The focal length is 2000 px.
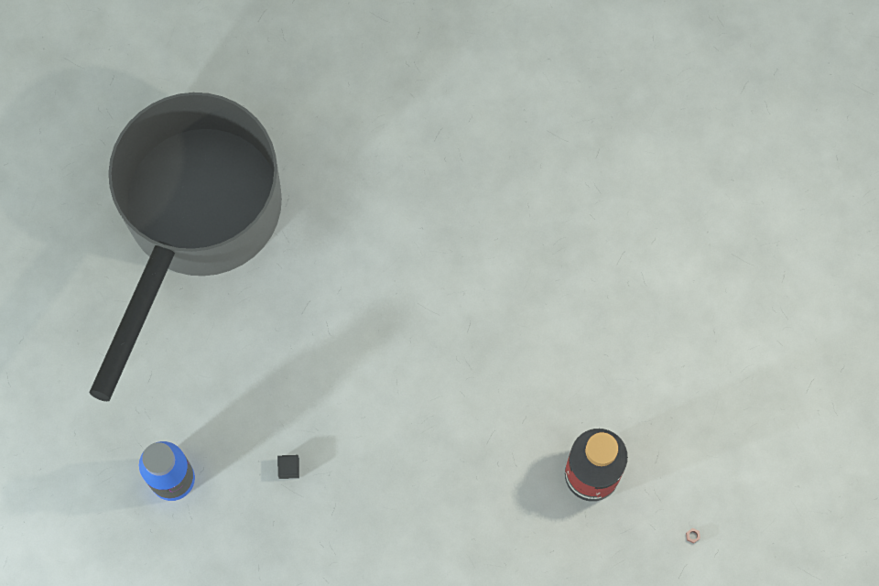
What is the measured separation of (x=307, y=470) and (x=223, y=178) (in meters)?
0.325

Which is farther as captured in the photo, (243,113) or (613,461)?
(243,113)

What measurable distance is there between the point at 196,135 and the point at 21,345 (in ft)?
0.941

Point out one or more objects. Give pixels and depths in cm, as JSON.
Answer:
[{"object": "cube", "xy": [287, 466], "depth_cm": 200.3}, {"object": "bottle", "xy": [167, 471], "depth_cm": 191.8}]

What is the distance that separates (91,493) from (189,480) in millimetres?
108

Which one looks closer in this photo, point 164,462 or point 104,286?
point 164,462

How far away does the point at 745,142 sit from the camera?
2.119m

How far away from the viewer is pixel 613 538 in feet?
6.572

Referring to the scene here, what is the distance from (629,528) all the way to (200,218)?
54.9 centimetres

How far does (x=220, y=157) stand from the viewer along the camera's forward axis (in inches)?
83.09

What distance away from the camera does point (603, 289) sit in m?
2.075

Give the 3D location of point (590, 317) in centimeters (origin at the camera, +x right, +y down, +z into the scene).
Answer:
(15.6, 2.5, 206.7)

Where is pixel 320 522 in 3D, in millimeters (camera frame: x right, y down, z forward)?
(-119, 231, 2008)

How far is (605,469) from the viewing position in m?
1.910

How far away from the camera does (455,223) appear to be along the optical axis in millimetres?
2095

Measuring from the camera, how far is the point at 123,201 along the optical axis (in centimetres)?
206.6

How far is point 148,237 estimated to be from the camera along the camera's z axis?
2.086m
